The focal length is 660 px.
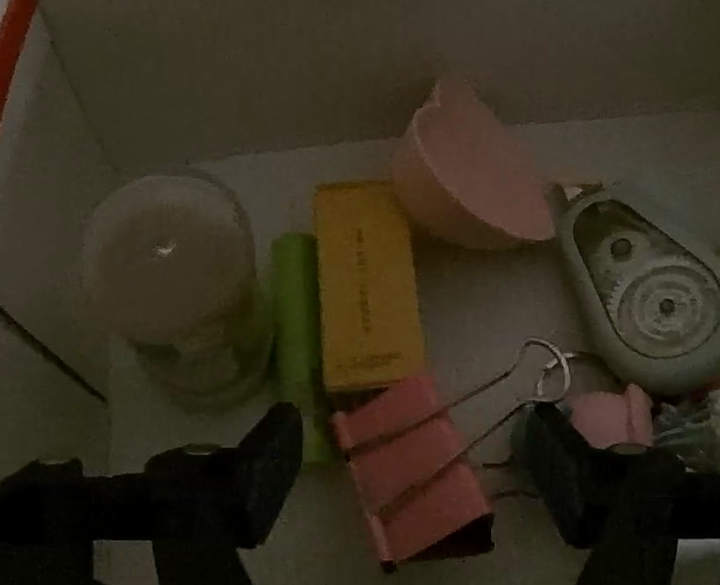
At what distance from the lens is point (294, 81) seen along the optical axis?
0.23 m

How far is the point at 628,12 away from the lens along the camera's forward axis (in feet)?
0.69

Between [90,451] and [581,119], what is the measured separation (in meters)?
0.23

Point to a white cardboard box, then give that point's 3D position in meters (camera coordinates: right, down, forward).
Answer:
(88, 130), at (-0.099, -0.057, 0.219)

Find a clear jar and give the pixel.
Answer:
(176,280)

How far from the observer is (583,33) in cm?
21.8

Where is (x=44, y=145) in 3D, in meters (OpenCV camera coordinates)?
(-0.098, -0.043, 0.182)

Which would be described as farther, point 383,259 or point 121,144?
point 121,144

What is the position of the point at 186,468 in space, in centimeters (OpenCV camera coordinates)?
(-2.9, 2.9, 10.5)

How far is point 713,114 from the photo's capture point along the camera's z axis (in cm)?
25.5

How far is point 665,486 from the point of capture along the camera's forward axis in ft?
0.31

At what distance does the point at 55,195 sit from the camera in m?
0.19

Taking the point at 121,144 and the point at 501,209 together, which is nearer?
the point at 501,209

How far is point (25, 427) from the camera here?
6.05 inches

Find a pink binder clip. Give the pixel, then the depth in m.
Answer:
[414, 465], 0.173 m

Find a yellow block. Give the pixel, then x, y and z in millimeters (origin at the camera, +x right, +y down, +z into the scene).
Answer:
(365, 298), at (2, 2, 197)

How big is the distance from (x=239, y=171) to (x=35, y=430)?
0.14 meters

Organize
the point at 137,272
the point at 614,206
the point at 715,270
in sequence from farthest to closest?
the point at 614,206, the point at 715,270, the point at 137,272

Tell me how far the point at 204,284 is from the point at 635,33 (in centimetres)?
18.0

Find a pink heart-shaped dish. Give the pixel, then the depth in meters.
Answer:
(466, 183), 0.206 meters

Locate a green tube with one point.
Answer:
(295, 324)

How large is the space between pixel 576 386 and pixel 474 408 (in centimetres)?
3.6

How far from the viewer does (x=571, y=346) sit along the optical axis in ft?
0.72
